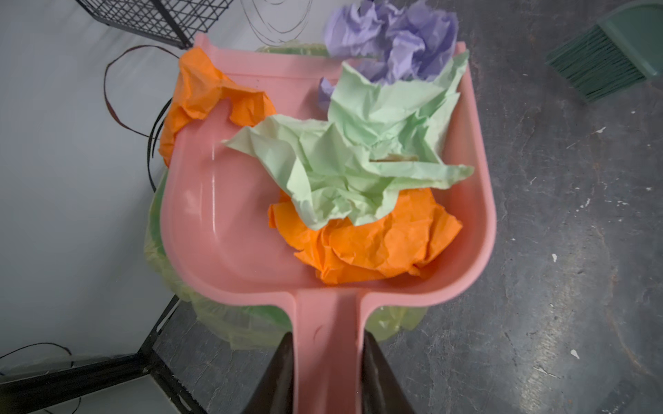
From the lens, pixel [505, 87] is about 44 centimeters away.
The depth at pixel [101, 195] is 32 centimeters.
From the viewpoint of this photo, pixel [430, 98] is 11 centimeters away.
